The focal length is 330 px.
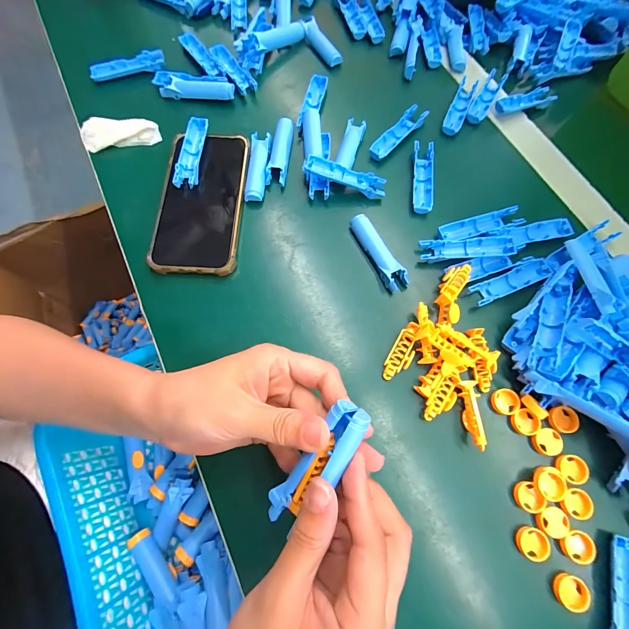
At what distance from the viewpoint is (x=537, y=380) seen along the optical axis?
9.39 inches

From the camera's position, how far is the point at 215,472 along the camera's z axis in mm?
242

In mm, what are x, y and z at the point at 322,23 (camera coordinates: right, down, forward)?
(10, -356, 408)

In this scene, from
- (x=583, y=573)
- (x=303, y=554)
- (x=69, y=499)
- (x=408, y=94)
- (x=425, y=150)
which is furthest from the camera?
(x=408, y=94)

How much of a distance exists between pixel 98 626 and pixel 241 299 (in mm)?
265

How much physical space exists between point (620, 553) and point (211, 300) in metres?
0.347

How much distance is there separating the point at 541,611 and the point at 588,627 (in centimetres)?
2.9

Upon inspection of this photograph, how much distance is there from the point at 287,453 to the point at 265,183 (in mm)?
244

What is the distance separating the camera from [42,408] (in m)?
0.241

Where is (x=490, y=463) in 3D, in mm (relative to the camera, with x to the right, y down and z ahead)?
(132, 112, 249)

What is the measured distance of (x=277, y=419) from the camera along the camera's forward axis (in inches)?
6.92

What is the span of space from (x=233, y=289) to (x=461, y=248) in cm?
20.4

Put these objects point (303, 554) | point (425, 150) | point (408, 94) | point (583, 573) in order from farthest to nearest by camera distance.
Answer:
point (408, 94) → point (425, 150) → point (583, 573) → point (303, 554)

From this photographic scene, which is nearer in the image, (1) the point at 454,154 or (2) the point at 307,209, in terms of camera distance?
(2) the point at 307,209

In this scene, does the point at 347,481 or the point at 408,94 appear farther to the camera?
the point at 408,94

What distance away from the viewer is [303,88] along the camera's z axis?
36.2cm

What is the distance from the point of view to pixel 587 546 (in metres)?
0.223

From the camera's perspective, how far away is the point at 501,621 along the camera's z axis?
0.714 ft

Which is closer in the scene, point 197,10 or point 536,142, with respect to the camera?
point 536,142

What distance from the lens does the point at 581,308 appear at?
0.865 ft

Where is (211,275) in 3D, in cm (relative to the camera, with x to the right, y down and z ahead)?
(-9.1, -3.5, 29.6)

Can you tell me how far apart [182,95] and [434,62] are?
0.942 feet

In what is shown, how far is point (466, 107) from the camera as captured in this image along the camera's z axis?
35.9 centimetres
